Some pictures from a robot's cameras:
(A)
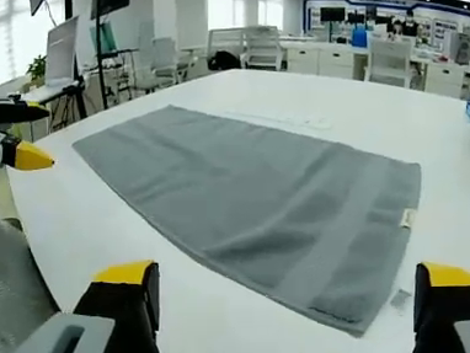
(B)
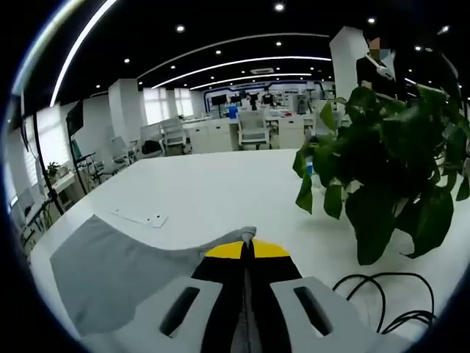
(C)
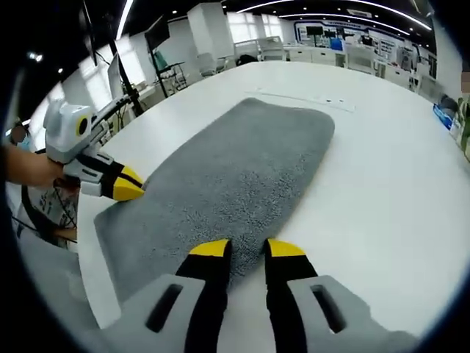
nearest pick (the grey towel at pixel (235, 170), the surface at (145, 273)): the surface at (145, 273)
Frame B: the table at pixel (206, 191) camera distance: 0.53 m
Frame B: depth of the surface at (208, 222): 0.38 m
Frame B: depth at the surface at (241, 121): 2.50 m
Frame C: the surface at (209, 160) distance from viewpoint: 0.19 m
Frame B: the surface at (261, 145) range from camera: 2.73 m
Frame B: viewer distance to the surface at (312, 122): 2.22 m
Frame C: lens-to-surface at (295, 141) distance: 0.18 m
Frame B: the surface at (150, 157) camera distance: 2.30 m
